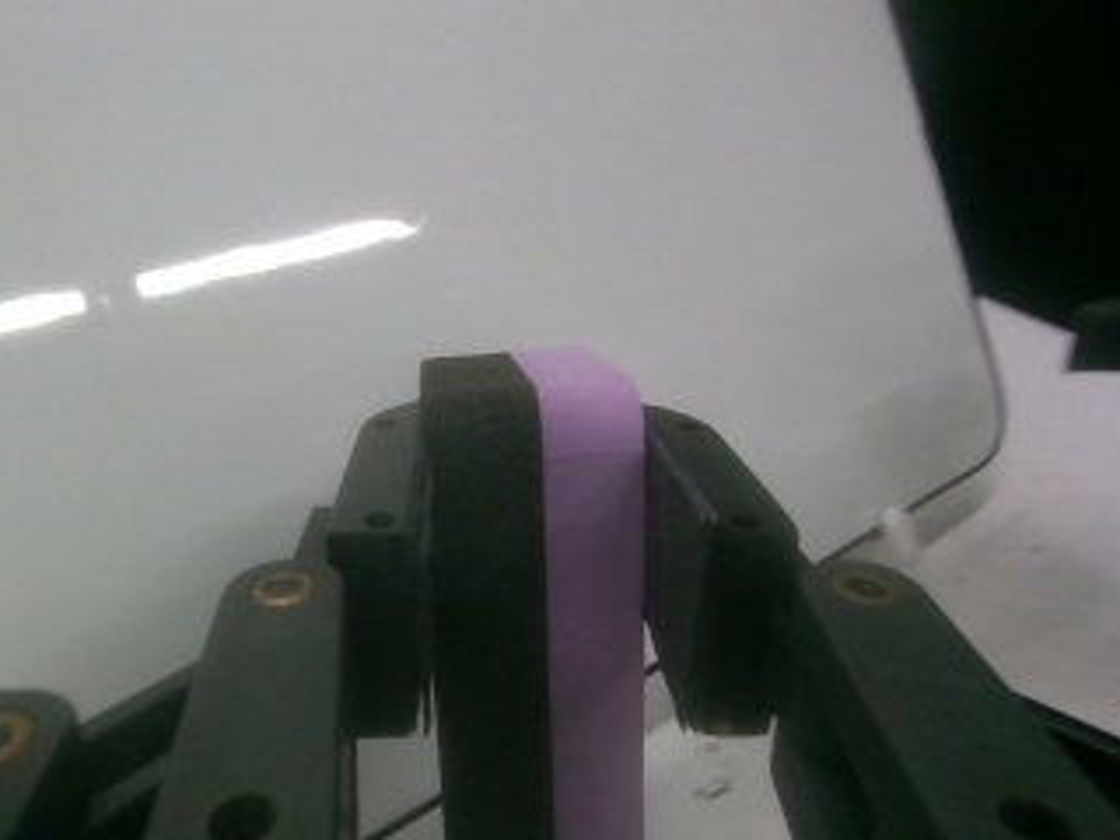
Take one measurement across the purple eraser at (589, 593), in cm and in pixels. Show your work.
Actual size ~ 1.2 cm
Opposite edges: (547, 597), (641, 589)
Size in pixels = sqrt((641 - 547)**2 + (597 - 589)**2) = 94 px
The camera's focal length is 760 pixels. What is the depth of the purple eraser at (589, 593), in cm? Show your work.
Distance = focal length * actual size / size in pixels = 760 * 1.2 / 94 = 9.7 cm
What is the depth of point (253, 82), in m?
0.192
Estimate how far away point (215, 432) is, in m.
0.178
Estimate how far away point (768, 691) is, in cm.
7.5
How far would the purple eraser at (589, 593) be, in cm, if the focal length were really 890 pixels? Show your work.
Distance = focal length * actual size / size in pixels = 890 * 1.2 / 94 = 11.4 cm
